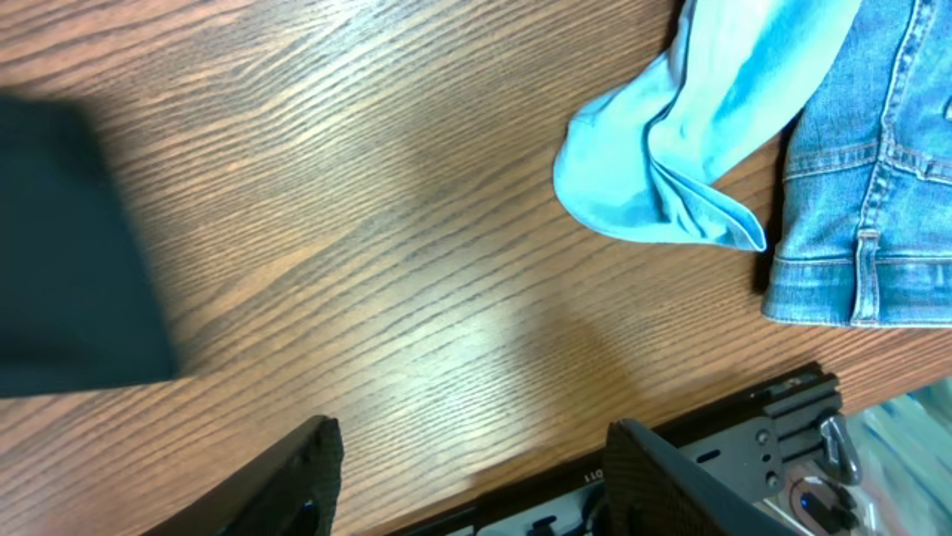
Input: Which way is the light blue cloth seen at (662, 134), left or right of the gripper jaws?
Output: right
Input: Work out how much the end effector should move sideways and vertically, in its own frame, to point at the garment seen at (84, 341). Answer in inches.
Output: left: 8.4 inches / down: 3.0 inches
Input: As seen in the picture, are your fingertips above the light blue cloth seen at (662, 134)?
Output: nope
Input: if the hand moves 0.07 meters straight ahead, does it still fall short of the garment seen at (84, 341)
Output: yep
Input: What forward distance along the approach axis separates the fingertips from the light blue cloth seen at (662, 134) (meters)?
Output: 0.173 meters
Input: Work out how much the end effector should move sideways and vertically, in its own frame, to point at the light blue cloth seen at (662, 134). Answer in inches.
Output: right: 3.7 inches / up: 1.2 inches
